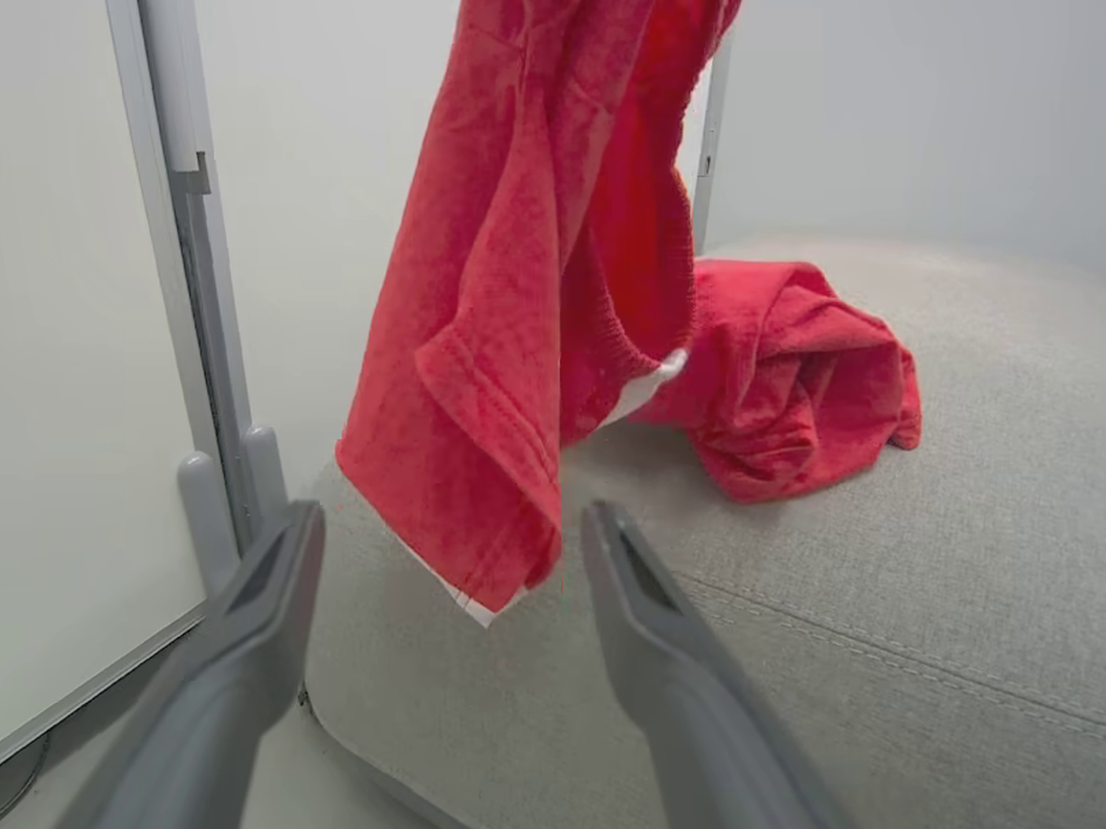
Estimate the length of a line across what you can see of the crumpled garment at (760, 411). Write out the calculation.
Real size ≈ 10.1 cm
Endpoints: (710, 475), (847, 303)
Size in the image = sqrt((847 - 710)^2 + (475 - 303)^2) = 220 px
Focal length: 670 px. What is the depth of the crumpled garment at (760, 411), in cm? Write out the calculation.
Distance from the camera = focal length * real size / size in the image = 670 * 10.1 / 220 = 30.8 cm
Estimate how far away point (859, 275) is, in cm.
72.4
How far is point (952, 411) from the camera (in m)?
0.393
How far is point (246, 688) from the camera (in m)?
0.076
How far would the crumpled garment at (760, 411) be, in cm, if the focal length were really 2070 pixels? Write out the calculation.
Distance from the camera = focal length * real size / size in the image = 2070 * 10.1 / 220 = 95.0 cm
